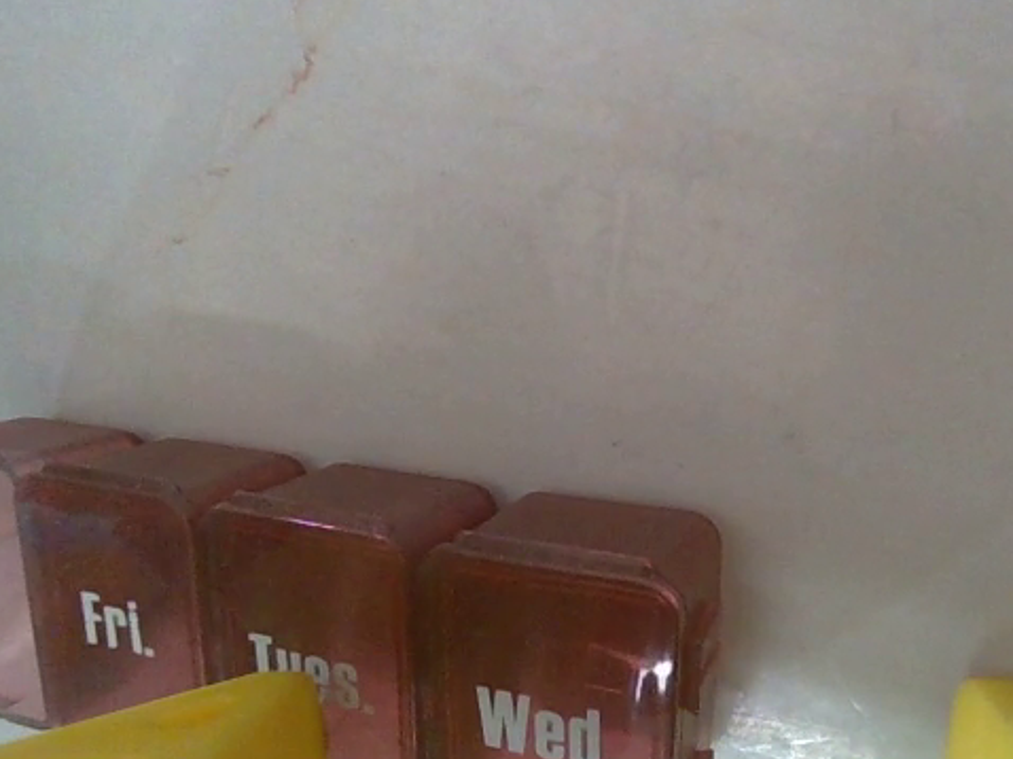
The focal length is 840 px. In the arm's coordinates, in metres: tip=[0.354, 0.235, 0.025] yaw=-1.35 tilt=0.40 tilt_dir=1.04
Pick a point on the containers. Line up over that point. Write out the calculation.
Containers: at (374, 641)
Spot straight below the gripper: (635, 715)
Offset right in the image ≈ -0.024 m
Offset up in the image ≈ 0.012 m
Image right, in the arm's axes = (cos(yaw), sin(yaw)) = (cos(-1.35), sin(-1.35)) = (0.219, -0.976)
Image up, in the arm's axes = (-sin(yaw), cos(yaw)) = (0.976, 0.219)
Move = offset right × image right + offset up × image up = -0.024 × (0.219, -0.976) + 0.012 × (0.976, 0.219) = (0.006, 0.026) m
New position = tip + move = (0.354, 0.235) + (0.006, 0.026) = (0.360, 0.261) m
Length of the move = √(0.006² + 0.026²) = 0.027 m
Lined up to begin with (within 0.02 m)? 0.027 ≥ 0.02, so no
